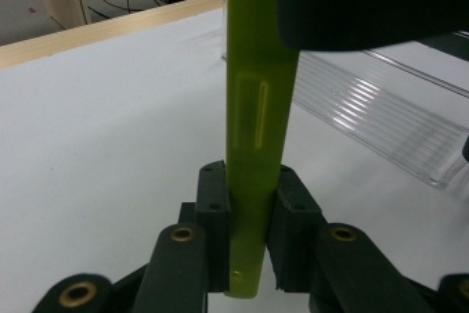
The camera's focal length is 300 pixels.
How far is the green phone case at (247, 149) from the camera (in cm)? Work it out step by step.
Actual span ≈ 1.5 cm
Opposite edges: (226, 149), (282, 149)
Apparent span = 282 - 226 = 56 px
Distance from the camera = focal length * actual span / apparent span = 300 * 1.5 / 56 = 8.0 cm
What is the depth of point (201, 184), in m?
0.090
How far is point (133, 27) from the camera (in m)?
0.424
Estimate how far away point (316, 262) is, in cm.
7.2
